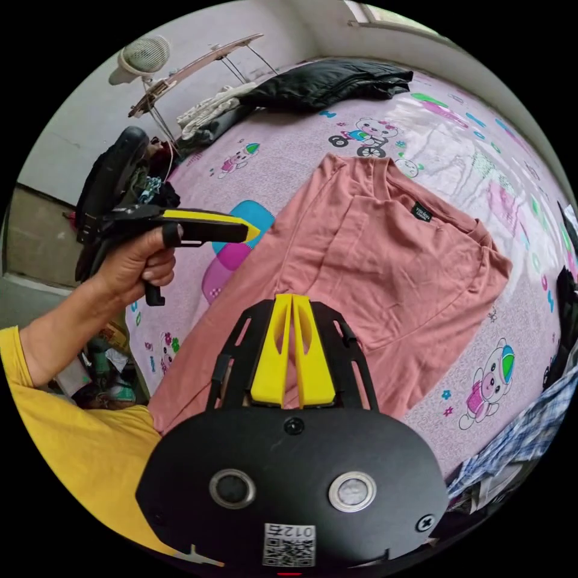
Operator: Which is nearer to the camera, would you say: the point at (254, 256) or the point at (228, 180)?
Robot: The point at (254, 256)
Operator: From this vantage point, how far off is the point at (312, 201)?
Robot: 259 mm
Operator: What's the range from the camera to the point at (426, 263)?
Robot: 175 mm
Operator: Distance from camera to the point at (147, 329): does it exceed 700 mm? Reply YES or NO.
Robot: NO
